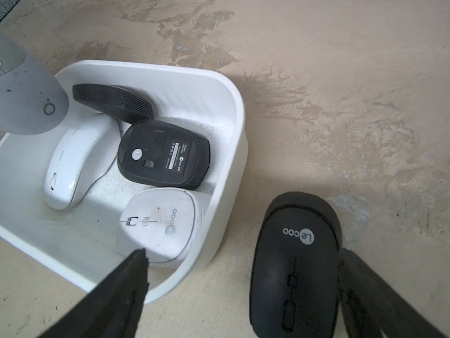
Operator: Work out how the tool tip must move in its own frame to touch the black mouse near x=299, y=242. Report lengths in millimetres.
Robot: right 38 / down 38 / forward 43
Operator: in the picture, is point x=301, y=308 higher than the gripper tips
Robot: no
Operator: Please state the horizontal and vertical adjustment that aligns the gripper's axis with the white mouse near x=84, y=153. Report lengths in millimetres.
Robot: left 171 / down 32
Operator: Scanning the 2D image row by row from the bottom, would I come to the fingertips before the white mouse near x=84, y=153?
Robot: yes
